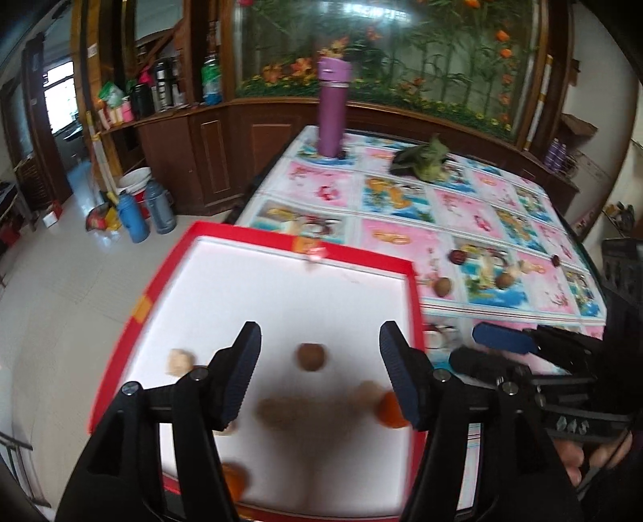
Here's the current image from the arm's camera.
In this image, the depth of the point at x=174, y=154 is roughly 119.3 cm.
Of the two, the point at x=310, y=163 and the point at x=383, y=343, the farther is the point at x=310, y=163.
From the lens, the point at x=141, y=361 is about 17.3 cm away.
